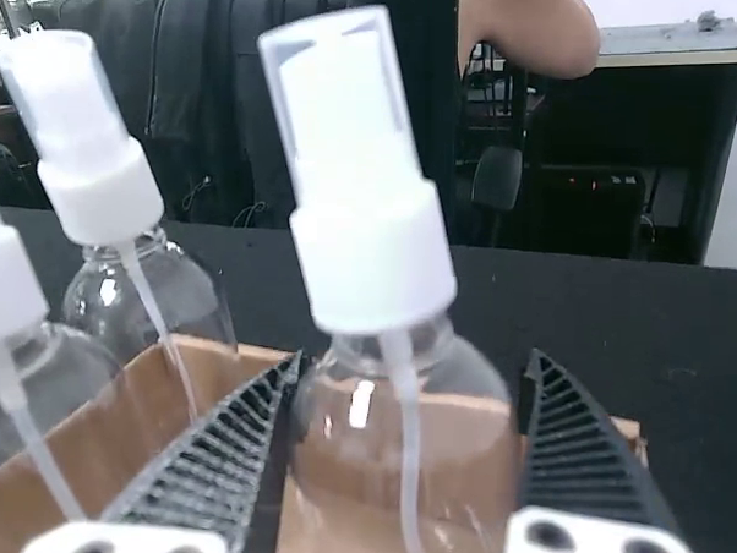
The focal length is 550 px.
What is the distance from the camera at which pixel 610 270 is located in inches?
11.04

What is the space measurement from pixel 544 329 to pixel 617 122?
134.6 centimetres

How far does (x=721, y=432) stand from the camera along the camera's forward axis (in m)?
0.192

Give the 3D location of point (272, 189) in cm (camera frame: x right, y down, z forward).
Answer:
(-9.0, -8.2, 52.2)

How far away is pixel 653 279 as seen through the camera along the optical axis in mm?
271

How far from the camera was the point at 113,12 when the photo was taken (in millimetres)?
508

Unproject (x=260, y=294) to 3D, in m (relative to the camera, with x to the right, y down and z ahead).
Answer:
(-0.056, 0.009, 0.289)

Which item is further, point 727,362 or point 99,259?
point 727,362

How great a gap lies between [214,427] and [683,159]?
158.3 centimetres

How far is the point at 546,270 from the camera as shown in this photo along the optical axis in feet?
0.936

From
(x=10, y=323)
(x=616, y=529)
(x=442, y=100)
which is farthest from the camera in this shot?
(x=442, y=100)

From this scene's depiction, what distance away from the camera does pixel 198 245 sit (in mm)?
343

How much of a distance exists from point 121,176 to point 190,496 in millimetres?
71

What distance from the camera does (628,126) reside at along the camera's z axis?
1402 mm

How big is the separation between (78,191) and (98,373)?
0.039m

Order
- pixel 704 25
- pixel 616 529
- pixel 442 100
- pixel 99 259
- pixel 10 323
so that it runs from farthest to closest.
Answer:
pixel 704 25 → pixel 442 100 → pixel 99 259 → pixel 10 323 → pixel 616 529

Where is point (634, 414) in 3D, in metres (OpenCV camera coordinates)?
(0.096, 0.050, 0.202)

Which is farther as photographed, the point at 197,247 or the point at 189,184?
the point at 189,184

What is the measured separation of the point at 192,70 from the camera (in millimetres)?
487

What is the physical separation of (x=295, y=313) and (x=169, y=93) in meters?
0.330

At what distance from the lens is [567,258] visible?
0.960ft
